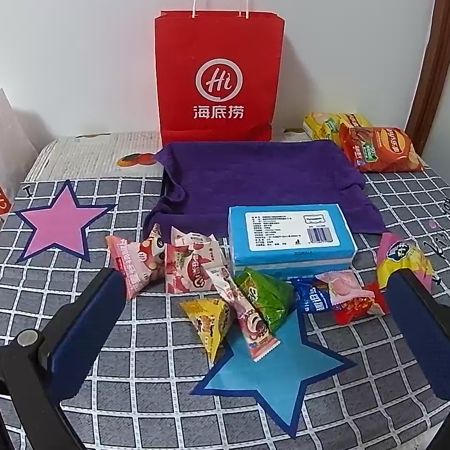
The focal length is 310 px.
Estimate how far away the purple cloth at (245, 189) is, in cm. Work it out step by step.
Real span ≈ 34.7 cm
Endpoints: (160, 192), (366, 186)
Span in the image = √((366 − 160)² + (192 − 186)²) = 206 px
Depth = focal length × real span / span in the image = 310 × 34.7 / 206 = 52.2 cm
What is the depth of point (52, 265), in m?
0.358
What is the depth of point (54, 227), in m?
0.414
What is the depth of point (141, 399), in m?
0.241
